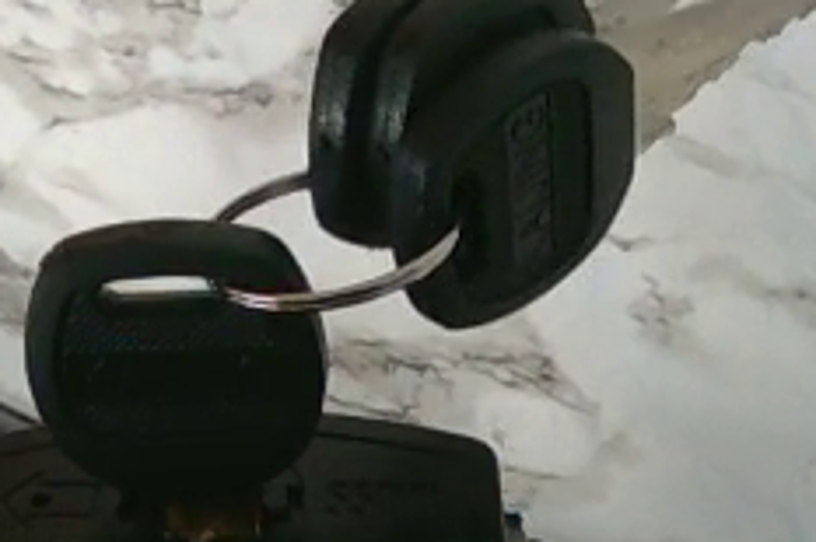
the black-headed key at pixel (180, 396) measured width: 0.027 meters
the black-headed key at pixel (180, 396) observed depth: 0.126 meters
